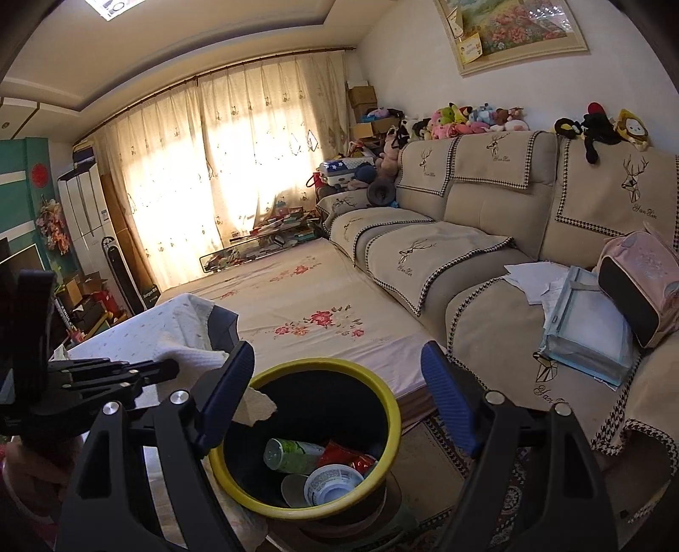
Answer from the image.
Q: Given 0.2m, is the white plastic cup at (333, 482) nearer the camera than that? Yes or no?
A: no
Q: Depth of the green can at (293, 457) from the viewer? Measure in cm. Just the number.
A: 30.4
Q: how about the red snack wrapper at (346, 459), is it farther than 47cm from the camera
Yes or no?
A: no
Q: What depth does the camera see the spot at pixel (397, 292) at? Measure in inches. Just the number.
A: 45.5
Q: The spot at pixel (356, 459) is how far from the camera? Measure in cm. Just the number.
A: 32.6
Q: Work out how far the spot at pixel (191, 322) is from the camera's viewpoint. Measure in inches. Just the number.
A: 17.3
